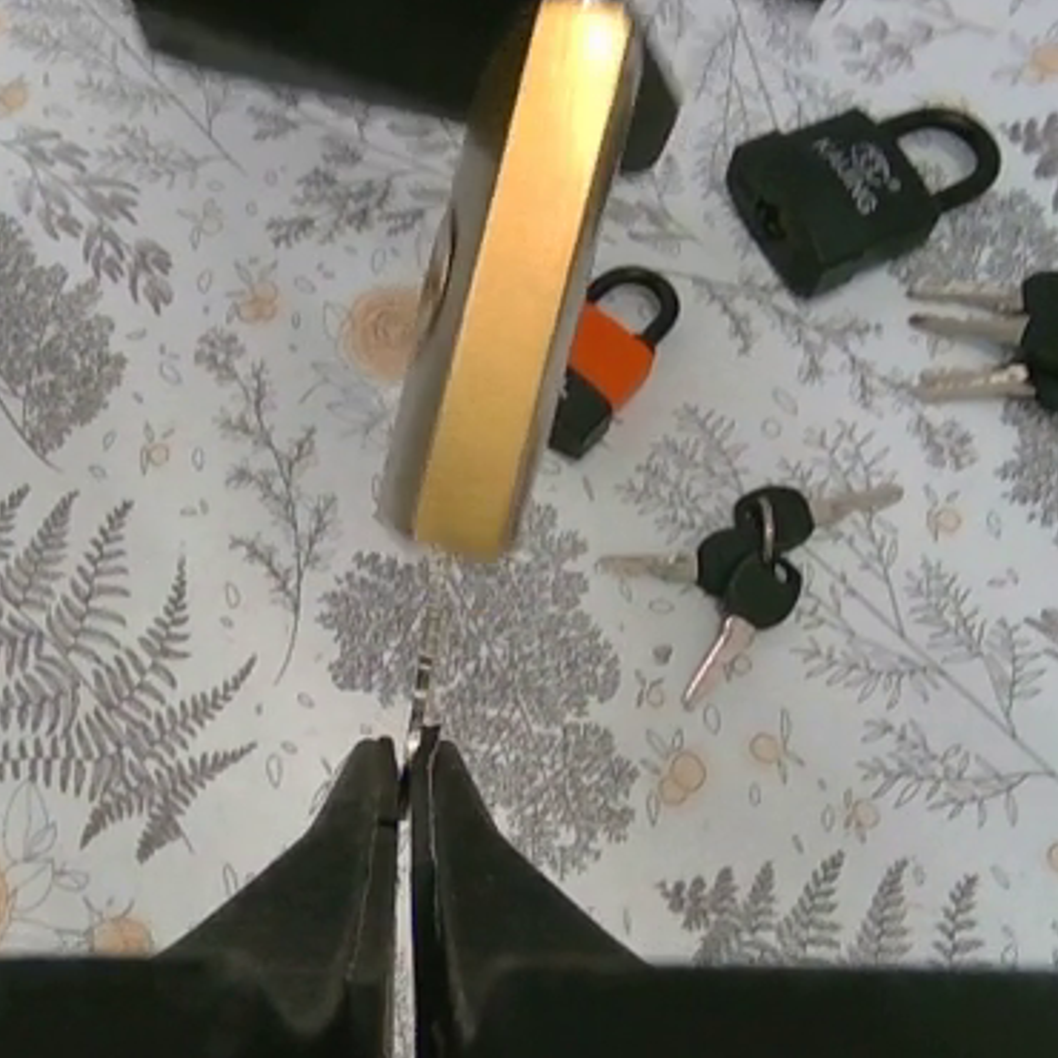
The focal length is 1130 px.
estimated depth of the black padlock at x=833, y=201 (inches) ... 14.4
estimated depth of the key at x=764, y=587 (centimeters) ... 34.0
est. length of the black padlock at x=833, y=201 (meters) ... 0.091
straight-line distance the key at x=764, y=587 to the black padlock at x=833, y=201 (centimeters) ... 13.3
